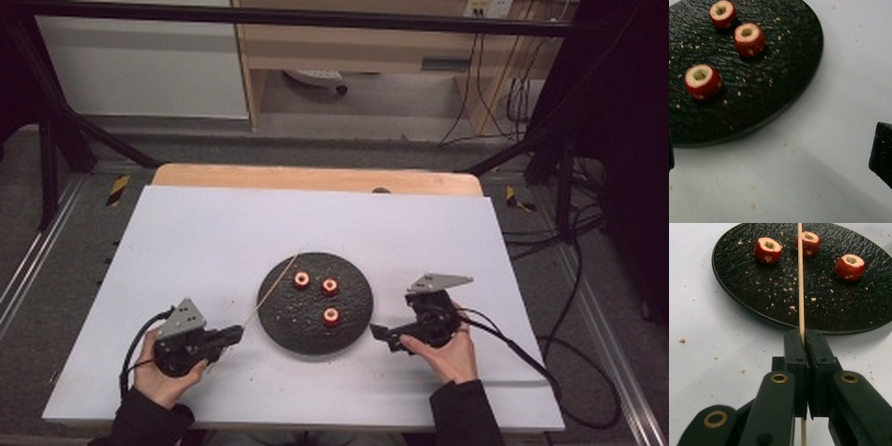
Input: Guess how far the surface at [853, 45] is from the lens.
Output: 20.4 cm, roughly.
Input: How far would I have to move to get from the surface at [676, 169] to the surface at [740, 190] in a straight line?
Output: My estimate is 5.6 cm.
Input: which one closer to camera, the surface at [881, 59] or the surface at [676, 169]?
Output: The surface at [676, 169] is nearer.
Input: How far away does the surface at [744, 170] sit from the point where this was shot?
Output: Somewhere near 14.9 cm.
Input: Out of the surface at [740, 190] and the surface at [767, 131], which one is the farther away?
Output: The more distant is the surface at [767, 131].
